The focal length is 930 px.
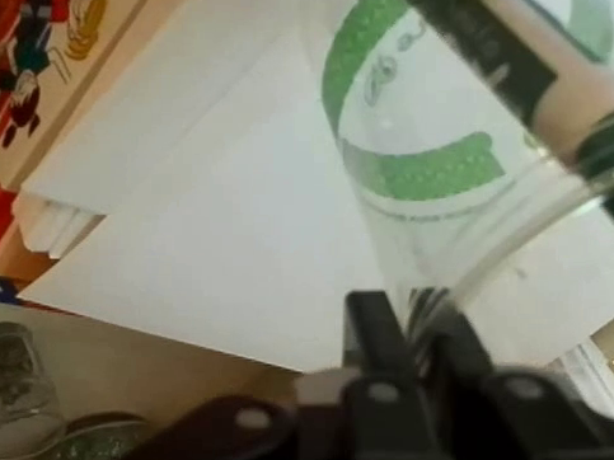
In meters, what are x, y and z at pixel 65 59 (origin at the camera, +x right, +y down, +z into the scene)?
(-0.071, -0.050, 0.270)

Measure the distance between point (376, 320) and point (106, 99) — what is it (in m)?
0.128

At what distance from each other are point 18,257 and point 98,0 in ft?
0.318

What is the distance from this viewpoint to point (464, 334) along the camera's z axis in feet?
0.489

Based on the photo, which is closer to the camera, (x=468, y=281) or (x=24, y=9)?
(x=468, y=281)

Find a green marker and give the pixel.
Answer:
(486,29)

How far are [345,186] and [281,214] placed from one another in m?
0.024

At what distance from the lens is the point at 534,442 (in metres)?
0.115

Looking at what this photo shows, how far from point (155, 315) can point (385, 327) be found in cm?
20.6

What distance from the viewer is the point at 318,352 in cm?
40.7

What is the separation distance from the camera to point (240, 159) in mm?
287

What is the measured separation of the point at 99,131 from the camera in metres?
0.260

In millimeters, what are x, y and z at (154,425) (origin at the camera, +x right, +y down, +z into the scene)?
(-113, 145, 684)

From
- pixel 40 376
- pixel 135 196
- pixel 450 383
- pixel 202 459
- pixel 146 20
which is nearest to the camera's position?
pixel 202 459

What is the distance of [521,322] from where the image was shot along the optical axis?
449mm

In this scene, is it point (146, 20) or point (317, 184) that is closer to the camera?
point (146, 20)

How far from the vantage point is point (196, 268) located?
12.90 inches

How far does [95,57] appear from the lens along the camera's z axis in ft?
0.849
